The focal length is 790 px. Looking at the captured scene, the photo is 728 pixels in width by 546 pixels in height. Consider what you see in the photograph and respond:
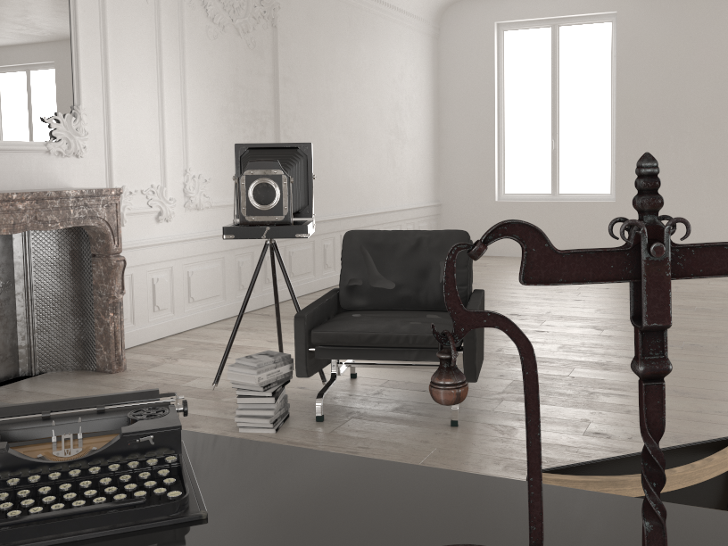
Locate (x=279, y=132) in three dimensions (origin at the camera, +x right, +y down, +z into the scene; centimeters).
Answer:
(-84, -141, 786)

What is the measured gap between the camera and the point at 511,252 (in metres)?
11.6

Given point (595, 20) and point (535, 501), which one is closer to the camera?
point (535, 501)

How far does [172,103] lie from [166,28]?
0.60 metres

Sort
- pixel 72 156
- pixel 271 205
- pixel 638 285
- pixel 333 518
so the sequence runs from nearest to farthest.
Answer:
1. pixel 638 285
2. pixel 333 518
3. pixel 271 205
4. pixel 72 156

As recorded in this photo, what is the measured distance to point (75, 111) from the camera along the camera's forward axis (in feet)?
18.2

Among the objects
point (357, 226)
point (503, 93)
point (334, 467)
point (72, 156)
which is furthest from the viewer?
point (503, 93)

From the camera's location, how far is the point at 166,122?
6.39m

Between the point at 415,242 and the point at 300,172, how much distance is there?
88 centimetres

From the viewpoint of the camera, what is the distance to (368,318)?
4388 millimetres

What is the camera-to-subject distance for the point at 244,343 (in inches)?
246

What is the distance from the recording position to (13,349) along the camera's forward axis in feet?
17.6

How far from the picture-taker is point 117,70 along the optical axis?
589 centimetres

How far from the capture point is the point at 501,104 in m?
11.5

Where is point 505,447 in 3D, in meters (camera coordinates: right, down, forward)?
(0.68, 0.84, 3.84)

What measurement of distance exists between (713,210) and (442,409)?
24.3ft

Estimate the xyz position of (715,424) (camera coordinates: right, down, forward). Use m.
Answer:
(1.83, 0.79, 4.07)

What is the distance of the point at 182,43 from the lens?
6.50m

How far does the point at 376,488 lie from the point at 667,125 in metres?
10.4

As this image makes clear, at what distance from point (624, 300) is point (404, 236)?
3.74 meters

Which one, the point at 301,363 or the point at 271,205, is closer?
the point at 301,363

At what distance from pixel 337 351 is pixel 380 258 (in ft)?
2.91

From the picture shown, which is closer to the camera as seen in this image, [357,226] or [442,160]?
[357,226]
